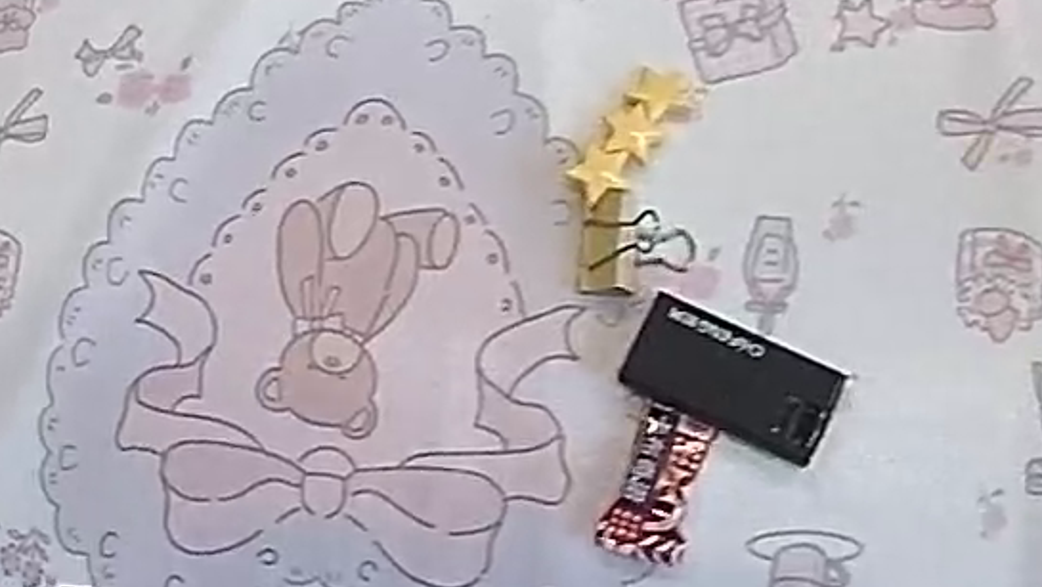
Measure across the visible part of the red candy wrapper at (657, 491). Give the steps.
Physical span ≈ 4.7 cm
Edge pixels: (631, 557), (687, 422)
Span in pixels = sqrt((687 - 631)^2 + (557 - 422)^2) = 146 px
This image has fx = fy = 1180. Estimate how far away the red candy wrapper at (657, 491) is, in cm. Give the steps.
Depth = focal length * physical span / span in pixels = 1180 * 4.7 / 146 = 38.0 cm
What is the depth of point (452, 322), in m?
0.396
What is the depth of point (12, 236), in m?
0.413
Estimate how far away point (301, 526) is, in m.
0.384
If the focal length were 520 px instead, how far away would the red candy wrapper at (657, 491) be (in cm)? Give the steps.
Depth = focal length * physical span / span in pixels = 520 * 4.7 / 146 = 16.7 cm
